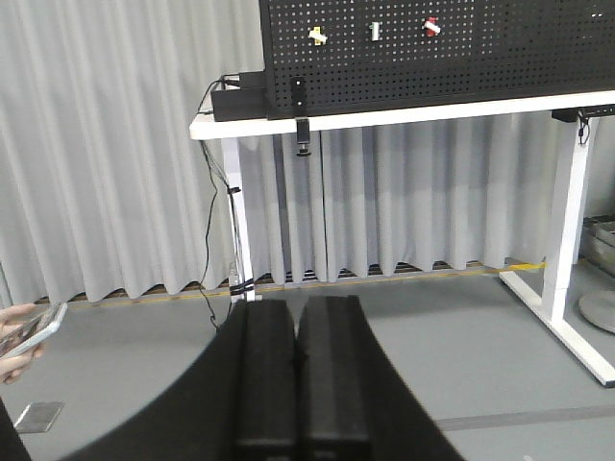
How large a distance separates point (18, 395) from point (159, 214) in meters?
0.752

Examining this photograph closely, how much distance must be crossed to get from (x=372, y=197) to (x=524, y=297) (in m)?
0.687

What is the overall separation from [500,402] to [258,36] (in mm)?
1416

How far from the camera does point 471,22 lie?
1044mm

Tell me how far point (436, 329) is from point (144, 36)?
4.821ft

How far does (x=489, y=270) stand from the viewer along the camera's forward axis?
2.045 m

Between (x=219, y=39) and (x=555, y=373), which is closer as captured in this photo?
(x=555, y=373)

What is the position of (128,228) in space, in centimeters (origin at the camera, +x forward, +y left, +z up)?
(190.3, 67.2, -7.3)

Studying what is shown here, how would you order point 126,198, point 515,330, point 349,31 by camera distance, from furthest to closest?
point 126,198 → point 515,330 → point 349,31

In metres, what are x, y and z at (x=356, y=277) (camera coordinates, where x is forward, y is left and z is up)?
(2.027, -0.263, -0.288)

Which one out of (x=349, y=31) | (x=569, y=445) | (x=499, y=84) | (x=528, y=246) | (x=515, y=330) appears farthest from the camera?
(x=528, y=246)

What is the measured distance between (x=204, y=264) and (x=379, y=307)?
736mm

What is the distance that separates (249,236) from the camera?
6.438ft

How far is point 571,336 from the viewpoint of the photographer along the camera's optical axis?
156.2 cm

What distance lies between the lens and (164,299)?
1.990m

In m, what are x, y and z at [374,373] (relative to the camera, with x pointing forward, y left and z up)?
(0.086, -0.014, -0.030)

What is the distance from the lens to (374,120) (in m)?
1.084

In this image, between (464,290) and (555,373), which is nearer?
(555,373)

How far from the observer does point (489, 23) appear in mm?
1048

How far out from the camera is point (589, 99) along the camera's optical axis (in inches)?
43.52

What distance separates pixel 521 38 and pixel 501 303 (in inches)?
42.82

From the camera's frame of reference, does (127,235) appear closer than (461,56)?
No

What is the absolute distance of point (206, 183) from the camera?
1878 millimetres
